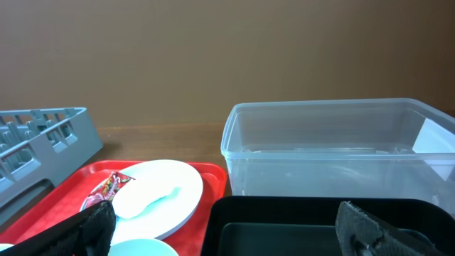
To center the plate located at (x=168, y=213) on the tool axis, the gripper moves 8.6cm left and 18.6cm down.
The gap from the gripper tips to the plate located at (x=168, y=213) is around 27.6cm.
